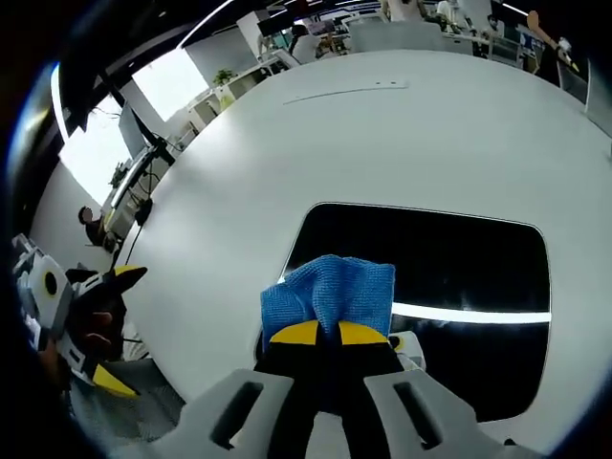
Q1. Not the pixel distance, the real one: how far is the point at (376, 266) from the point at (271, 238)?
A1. 116 mm

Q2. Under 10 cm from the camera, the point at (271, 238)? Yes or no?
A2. No

